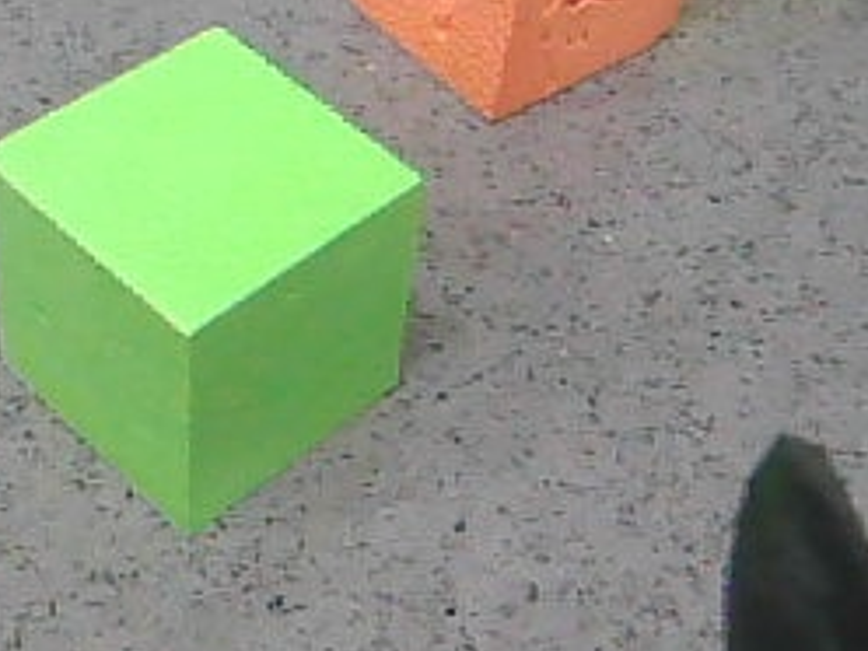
Would you mind estimating how wide the green cube is? In centimeters, please.
Answer:
8.7 centimeters
